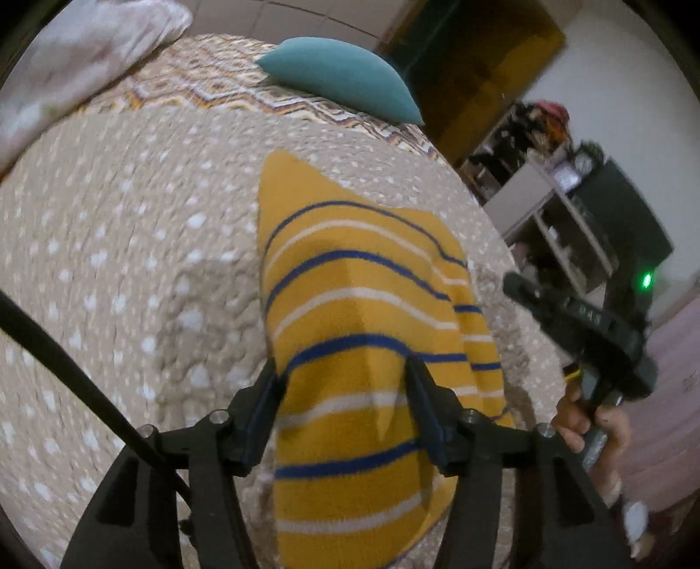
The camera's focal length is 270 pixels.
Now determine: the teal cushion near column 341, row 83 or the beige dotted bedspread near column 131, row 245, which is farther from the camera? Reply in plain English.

The teal cushion, by depth.

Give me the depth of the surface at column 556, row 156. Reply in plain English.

134.3 centimeters or so.

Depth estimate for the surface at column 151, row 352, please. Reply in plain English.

14.0 centimeters, roughly.

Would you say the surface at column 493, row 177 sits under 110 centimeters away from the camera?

no

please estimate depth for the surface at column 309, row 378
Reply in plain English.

Looks like 11.6 centimeters.

